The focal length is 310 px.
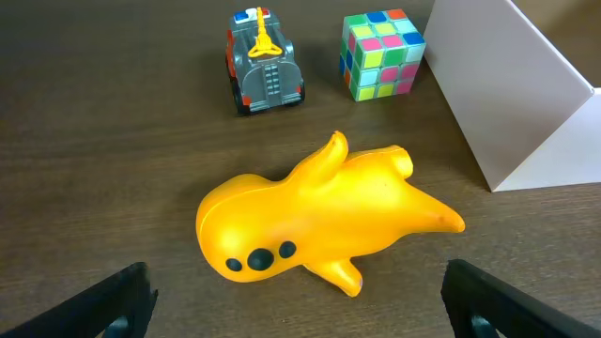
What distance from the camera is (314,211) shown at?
0.163m

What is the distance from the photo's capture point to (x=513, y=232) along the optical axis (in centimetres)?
22.0

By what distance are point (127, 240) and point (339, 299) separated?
0.158m

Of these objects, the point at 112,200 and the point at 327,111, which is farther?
the point at 327,111

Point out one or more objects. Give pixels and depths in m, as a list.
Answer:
- yellow squishy animal toy (319, 216): 0.164 m
- coloured puzzle cube (380, 53): 0.251 m

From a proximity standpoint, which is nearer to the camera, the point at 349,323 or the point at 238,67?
the point at 349,323

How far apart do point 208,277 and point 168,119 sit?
158 millimetres

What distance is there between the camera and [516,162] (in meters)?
0.209

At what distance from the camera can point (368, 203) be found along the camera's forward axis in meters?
0.167

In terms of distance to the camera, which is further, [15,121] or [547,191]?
[15,121]

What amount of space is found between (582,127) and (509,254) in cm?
9.3

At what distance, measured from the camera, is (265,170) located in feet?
0.831

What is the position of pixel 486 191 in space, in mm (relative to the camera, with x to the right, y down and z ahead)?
(146, 16, 239)

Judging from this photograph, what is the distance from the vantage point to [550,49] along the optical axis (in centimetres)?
17.0

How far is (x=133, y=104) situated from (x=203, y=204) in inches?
7.34

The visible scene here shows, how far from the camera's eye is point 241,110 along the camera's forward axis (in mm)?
274

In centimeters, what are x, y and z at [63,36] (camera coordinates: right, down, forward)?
(-29.0, -16.3, 36.7)

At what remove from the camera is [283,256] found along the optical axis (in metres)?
0.165
